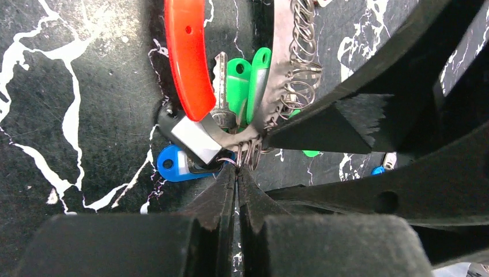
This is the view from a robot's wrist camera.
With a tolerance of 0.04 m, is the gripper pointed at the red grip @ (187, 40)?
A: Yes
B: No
B
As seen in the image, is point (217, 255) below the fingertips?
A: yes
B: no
A
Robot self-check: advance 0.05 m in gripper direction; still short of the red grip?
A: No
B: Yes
A
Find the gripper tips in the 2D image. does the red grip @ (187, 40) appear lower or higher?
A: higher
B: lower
A
